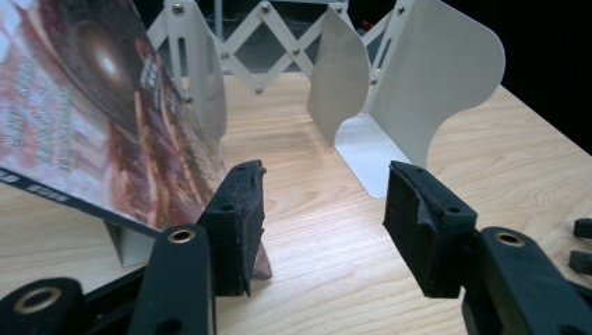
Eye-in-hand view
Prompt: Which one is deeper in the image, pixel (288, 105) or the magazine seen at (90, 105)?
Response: pixel (288, 105)

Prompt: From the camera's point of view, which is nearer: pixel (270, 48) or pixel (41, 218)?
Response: pixel (41, 218)

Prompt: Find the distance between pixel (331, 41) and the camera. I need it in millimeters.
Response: 306 millimeters

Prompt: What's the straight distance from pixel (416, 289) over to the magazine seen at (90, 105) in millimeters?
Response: 289 millimeters

